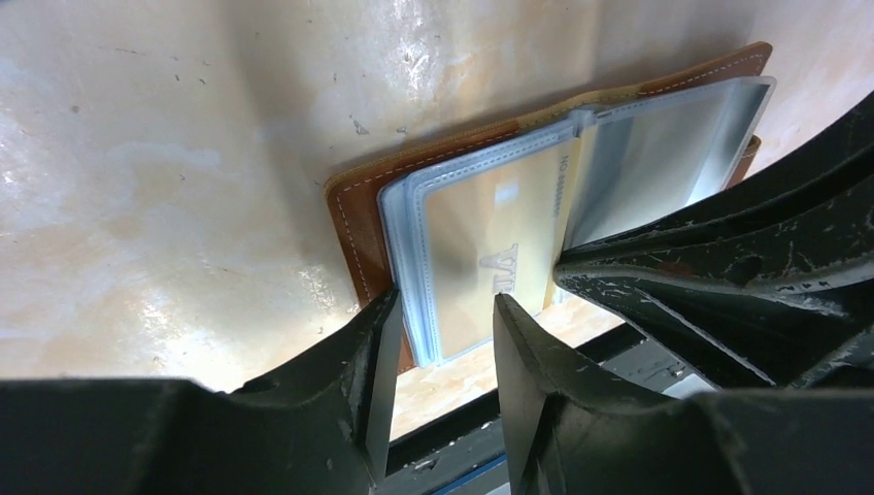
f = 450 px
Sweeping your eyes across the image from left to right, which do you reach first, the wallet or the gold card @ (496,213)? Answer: the gold card
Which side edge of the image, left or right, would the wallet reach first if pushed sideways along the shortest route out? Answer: right
